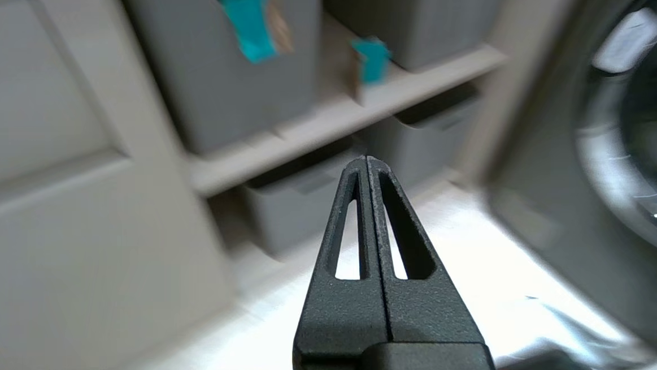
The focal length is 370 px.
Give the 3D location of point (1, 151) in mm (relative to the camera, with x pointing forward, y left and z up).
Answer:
(383, 334, 34)

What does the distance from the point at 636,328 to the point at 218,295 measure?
957mm

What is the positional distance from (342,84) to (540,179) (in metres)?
0.53

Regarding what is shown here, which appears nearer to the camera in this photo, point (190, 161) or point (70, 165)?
point (70, 165)

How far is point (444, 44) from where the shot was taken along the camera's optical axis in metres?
0.76

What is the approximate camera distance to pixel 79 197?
0.45 metres

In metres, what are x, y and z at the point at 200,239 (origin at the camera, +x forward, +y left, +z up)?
(0.640, 0.219, -0.093)

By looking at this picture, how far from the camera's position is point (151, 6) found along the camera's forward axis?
0.40 metres

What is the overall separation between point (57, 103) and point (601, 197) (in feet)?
3.10

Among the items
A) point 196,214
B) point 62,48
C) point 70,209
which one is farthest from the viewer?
point 196,214

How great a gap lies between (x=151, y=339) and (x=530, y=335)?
0.86 meters

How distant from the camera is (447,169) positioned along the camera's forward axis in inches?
43.94

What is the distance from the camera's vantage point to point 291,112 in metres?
0.65

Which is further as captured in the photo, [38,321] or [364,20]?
[364,20]

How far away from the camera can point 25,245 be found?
0.46 m

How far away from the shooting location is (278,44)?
477mm

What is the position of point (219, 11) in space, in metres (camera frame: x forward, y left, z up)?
(0.447, 0.131, 0.209)

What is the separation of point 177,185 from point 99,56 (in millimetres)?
209

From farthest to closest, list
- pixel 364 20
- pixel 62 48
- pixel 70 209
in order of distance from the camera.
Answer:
pixel 364 20 > pixel 70 209 > pixel 62 48

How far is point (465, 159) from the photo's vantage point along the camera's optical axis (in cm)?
109.0

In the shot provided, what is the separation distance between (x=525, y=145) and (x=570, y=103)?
15.5 cm

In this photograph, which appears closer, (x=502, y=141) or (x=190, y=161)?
(x=190, y=161)

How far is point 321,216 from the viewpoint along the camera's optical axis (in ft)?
2.94
